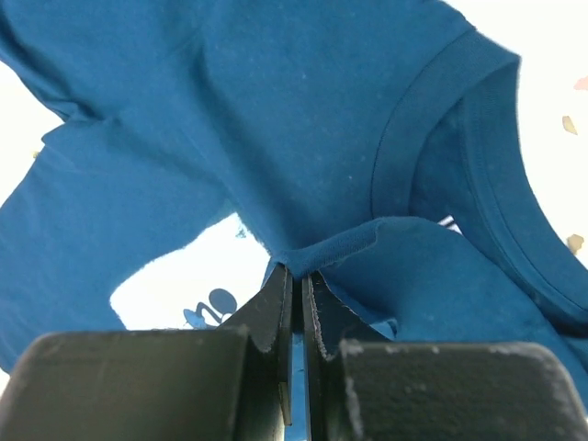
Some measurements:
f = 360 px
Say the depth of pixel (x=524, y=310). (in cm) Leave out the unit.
19.9
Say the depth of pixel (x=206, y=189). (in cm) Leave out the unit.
24.5
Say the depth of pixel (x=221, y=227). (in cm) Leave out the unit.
25.4
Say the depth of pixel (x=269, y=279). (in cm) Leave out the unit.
11.8
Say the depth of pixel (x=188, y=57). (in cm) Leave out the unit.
20.8
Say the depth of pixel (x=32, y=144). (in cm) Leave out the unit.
28.4
